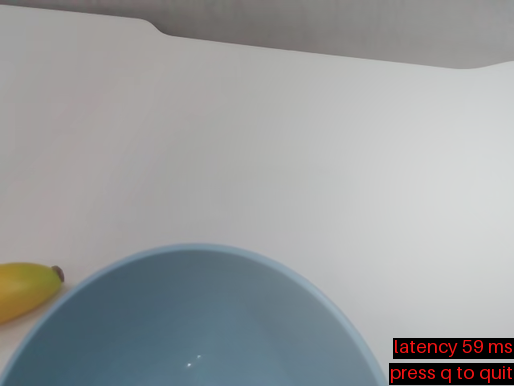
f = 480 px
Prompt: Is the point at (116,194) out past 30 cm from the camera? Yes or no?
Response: yes

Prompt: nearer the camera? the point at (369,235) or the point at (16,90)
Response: point at (369,235)

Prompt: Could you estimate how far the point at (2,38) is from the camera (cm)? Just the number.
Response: 54.7

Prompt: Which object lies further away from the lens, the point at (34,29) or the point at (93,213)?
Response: point at (34,29)

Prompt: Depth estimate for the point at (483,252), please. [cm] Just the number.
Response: 32.9

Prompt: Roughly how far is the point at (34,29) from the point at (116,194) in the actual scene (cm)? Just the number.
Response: 28.1

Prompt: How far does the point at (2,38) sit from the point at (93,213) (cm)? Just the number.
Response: 29.7

